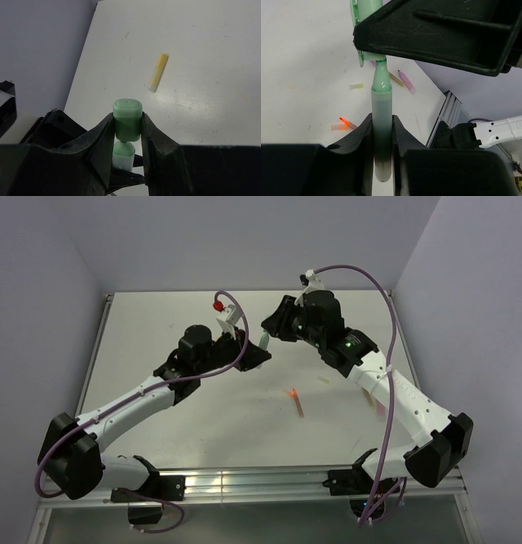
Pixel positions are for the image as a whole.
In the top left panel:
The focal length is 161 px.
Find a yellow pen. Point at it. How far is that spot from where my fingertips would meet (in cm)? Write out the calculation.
Where the fingertips would meet: pixel (128, 116), depth ≈ 14.9 cm
Yellow pen: pixel (158, 71), depth ≈ 47.7 cm
Forward = object depth - fingertip depth = 47.7 - 14.9 = 32.8 cm
Right of the fingertips ≈ 7.8 cm
Down from the fingertips ≈ -9.4 cm
Total distance = sqrt(forward^2 + right^2 + down^2) = sqrt(32.8^2 + 7.8^2 + (-9.4)^2) = 35.0 cm
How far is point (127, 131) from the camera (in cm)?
13.4
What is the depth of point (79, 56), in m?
0.793
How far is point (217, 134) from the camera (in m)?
0.371
